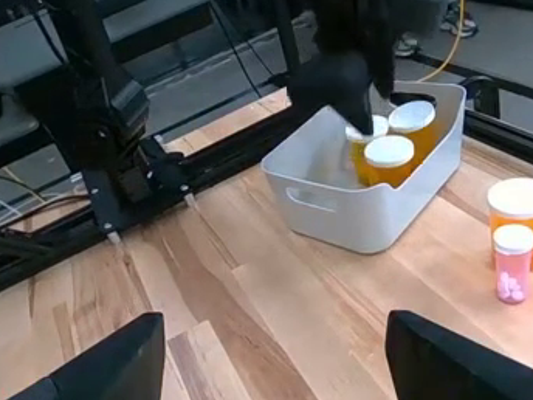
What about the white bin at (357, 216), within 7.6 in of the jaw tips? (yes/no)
No.
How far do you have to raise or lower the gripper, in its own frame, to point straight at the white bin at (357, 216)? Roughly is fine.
3 in down.
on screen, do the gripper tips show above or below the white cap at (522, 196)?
Below.
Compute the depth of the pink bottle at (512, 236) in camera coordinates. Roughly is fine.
14 in.
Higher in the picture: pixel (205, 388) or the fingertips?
The fingertips.
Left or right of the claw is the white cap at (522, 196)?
Right.
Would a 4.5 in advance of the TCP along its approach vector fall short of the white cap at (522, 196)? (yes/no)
Yes.
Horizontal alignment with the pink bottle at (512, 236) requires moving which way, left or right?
Right.
